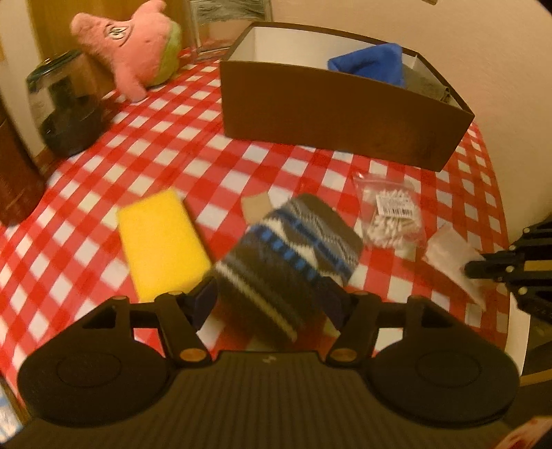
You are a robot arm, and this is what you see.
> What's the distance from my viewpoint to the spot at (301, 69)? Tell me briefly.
In camera coordinates, the spot at (301, 69) has a depth of 24.6 centimeters.
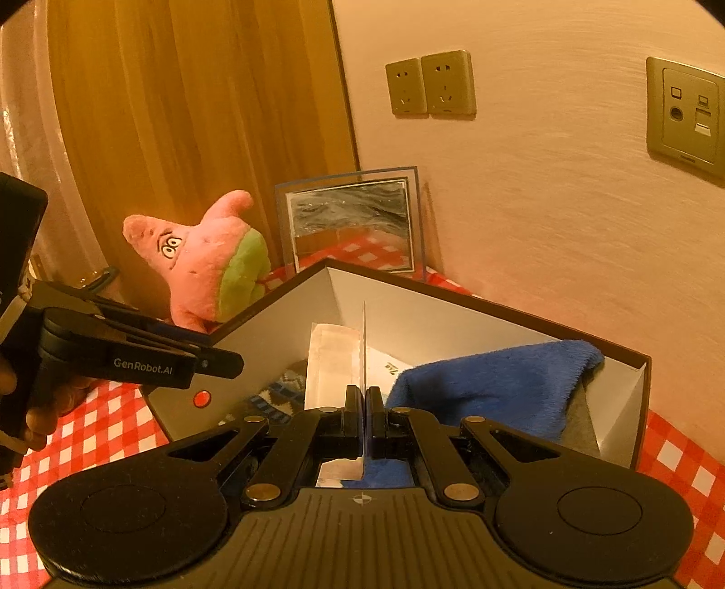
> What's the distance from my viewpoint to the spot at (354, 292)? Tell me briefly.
In camera coordinates, the spot at (354, 292) has a depth of 37.1 centimeters.
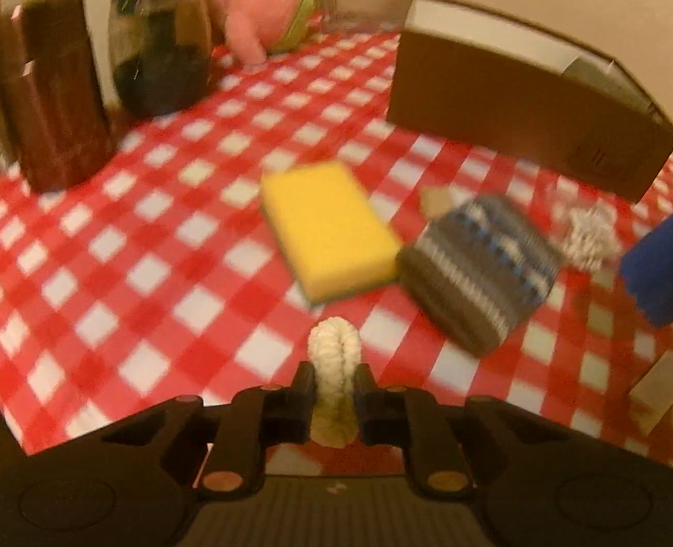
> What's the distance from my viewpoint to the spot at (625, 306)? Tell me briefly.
In camera coordinates, the spot at (625, 306) has a depth of 27.5 centimeters.
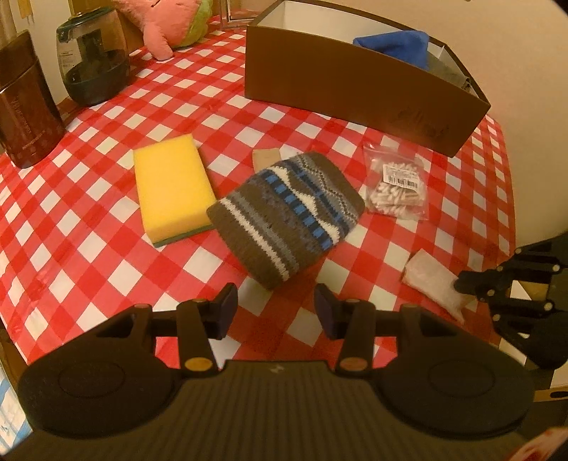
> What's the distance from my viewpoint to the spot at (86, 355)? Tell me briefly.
In camera coordinates, the spot at (86, 355) has a depth of 5.5 centimeters.
